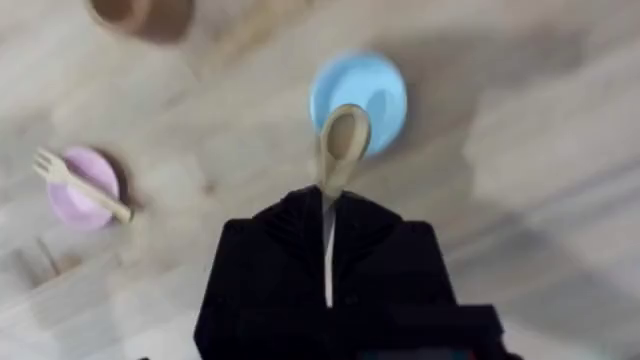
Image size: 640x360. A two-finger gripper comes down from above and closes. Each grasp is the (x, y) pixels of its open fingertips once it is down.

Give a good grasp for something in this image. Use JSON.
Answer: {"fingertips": [[76, 143], [101, 231]]}

